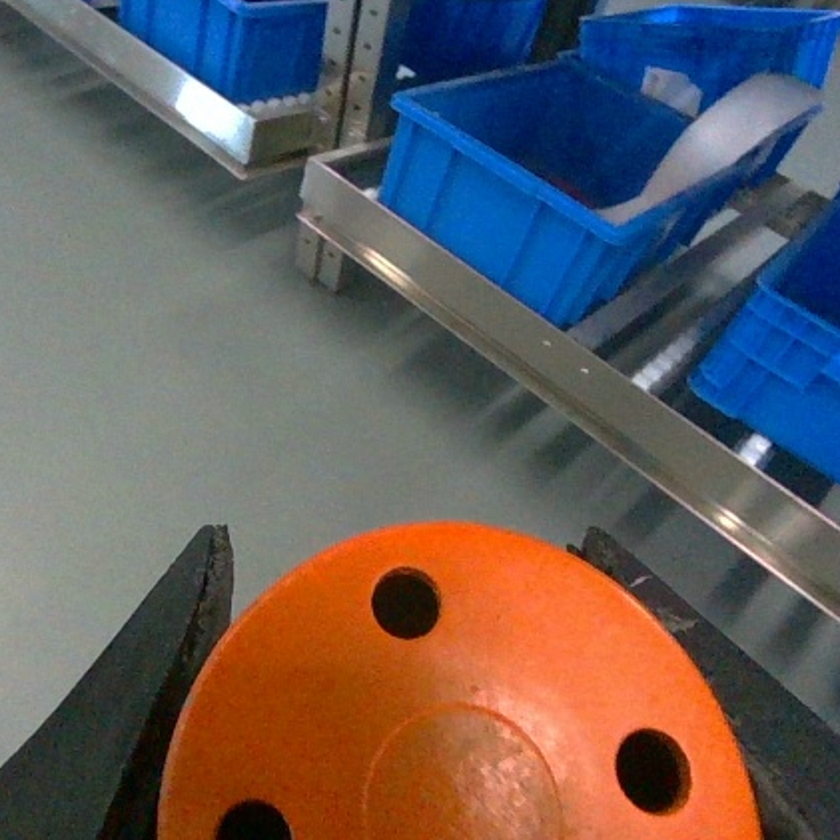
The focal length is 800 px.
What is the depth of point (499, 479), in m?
1.307
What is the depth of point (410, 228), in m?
1.106
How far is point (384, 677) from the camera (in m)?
0.065
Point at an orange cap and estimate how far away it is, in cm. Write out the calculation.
Position in the image: (457, 691)
Edges: (196, 681), (705, 681)
Size in pixels = 705 - 196 = 509 px
Real size ≈ 4.3 cm
Depth = focal length * real size / size in pixels = 800 * 4.3 / 509 = 6.8 cm
